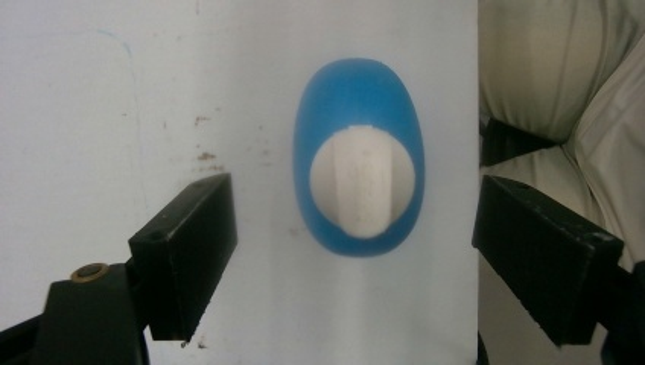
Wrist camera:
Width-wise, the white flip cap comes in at 3 cm.
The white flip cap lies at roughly 10 cm from the camera.
